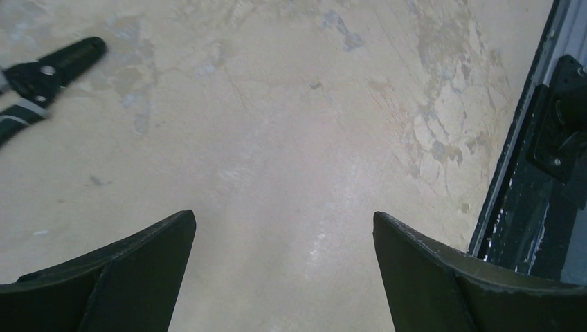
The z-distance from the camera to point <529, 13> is 463 millimetres.
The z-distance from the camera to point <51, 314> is 62 millimetres.
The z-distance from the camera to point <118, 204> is 252 millimetres.
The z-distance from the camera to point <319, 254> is 298 millimetres.
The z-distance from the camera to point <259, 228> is 285 millimetres.
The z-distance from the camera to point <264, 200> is 290 millimetres.
